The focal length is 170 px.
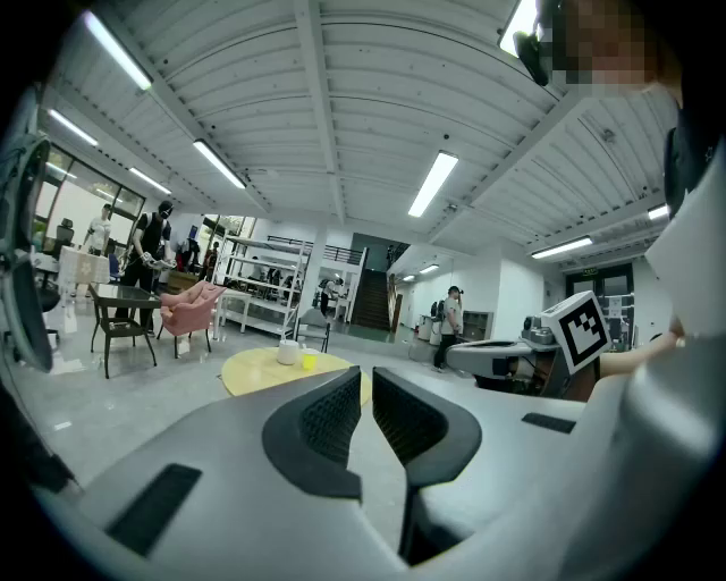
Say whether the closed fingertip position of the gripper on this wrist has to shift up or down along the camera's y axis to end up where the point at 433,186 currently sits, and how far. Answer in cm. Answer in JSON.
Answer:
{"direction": "up", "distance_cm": 127.4}

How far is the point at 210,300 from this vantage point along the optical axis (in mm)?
1731

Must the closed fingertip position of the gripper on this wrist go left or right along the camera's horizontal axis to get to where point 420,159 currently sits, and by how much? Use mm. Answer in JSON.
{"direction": "right", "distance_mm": 711}

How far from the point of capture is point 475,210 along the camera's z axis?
247.4 centimetres

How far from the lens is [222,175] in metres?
2.527

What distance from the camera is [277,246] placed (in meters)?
3.550

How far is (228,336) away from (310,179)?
311.5 cm

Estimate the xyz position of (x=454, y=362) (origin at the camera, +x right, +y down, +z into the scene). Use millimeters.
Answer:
(110, 91, 187)

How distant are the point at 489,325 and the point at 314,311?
3389 millimetres

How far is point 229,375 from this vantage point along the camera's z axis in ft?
1.542

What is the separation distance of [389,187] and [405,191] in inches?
10.44

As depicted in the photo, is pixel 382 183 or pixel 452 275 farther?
pixel 452 275

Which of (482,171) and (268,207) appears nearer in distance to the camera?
(482,171)

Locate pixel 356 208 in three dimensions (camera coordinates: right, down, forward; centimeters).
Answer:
(-16.8, -170.8, 344.6)

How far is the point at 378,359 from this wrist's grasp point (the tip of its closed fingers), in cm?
356.0

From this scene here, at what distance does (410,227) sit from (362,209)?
121.3 cm

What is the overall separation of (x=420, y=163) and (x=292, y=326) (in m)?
3.964

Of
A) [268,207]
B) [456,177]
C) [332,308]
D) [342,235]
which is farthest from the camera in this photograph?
[342,235]

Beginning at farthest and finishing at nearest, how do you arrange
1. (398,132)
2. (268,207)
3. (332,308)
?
(332,308) > (268,207) > (398,132)

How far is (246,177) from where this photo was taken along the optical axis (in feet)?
7.074

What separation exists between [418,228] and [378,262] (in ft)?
5.920

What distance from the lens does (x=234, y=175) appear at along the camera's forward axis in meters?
2.036

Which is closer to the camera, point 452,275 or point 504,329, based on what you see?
point 504,329

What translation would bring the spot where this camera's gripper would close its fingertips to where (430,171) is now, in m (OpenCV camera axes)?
(0.709, -1.325, 1.481)

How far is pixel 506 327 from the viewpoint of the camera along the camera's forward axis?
283.9 centimetres

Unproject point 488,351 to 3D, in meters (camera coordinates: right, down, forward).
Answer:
(0.140, 0.071, 0.164)

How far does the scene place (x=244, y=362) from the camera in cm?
59.3
